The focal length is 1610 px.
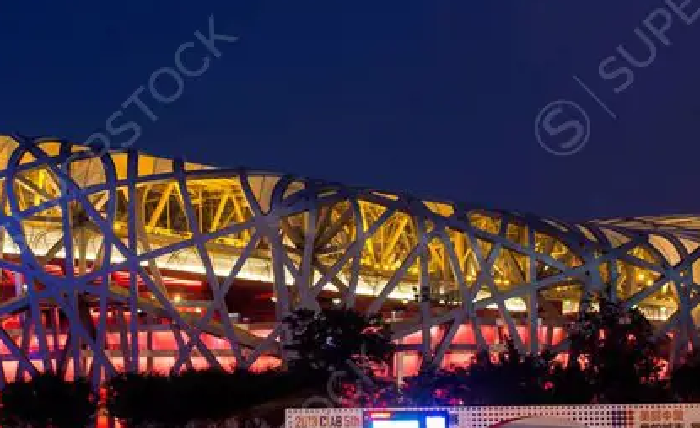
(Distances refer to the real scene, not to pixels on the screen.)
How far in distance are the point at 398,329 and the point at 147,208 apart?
12.7m

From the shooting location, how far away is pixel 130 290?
6840 cm

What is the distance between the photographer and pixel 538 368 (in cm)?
5783

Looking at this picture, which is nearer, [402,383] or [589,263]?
[402,383]

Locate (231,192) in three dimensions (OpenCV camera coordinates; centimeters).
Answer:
(-538, -96, 7325)

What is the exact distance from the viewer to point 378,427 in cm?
2406

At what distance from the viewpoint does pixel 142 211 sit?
72796 mm

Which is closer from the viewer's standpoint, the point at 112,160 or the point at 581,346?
the point at 581,346

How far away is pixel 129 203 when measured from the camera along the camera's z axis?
70.2m

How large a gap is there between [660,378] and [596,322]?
22.5 ft

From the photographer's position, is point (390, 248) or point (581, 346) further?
point (390, 248)

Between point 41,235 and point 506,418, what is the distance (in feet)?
156

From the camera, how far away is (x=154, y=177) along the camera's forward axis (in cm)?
6968

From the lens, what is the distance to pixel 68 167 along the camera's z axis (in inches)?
2747

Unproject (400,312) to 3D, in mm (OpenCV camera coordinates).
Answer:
(2337, 4601, 75860)

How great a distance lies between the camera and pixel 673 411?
25774 mm

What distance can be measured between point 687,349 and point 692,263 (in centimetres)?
460

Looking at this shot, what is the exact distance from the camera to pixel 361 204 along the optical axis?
74127 millimetres

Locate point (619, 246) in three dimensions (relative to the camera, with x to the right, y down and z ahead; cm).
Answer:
(1283, 155, 7815)

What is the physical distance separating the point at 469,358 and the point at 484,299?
3.15 m

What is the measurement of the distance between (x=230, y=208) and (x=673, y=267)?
22.0m
